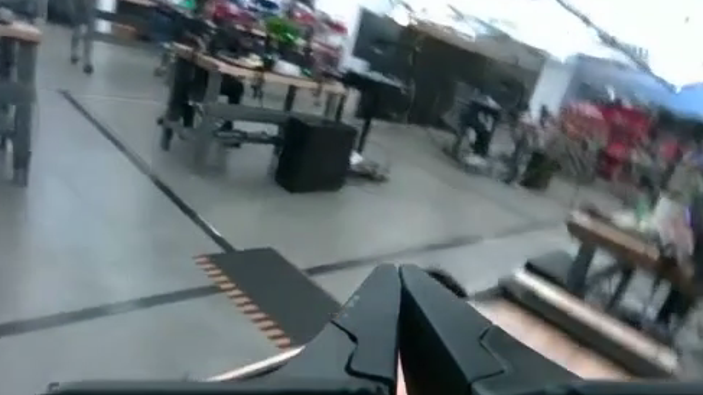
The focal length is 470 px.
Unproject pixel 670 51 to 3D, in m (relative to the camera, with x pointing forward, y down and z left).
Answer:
(4.691, -1.498, -3.265)

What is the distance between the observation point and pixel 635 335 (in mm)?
892

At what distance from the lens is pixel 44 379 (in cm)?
145.7

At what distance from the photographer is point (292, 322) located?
2115mm

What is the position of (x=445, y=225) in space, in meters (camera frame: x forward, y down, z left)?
(4.028, 0.245, -0.813)

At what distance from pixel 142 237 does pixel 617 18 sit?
5.030 metres

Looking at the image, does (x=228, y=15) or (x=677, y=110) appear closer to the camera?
(x=228, y=15)

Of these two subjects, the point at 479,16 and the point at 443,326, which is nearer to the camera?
the point at 443,326

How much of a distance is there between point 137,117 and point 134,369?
3.325m

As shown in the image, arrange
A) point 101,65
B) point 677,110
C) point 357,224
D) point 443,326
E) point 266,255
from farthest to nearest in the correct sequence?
point 101,65, point 677,110, point 357,224, point 266,255, point 443,326

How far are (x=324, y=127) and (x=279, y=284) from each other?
168.8 cm

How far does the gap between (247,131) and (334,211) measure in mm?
1104

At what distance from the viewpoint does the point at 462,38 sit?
5178 millimetres

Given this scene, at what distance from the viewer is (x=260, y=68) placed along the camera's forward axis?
11.100ft

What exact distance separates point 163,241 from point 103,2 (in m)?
3.718

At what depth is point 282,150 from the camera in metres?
3.813

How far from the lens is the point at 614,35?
16.052ft

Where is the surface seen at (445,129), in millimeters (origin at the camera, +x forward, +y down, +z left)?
(5618, -821, -1131)

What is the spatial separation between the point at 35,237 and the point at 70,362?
0.874 metres

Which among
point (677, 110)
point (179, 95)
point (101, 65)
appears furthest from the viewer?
point (101, 65)

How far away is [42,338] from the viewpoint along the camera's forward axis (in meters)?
1.619

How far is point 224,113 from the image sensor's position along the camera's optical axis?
3.587 m

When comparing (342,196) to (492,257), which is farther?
(342,196)
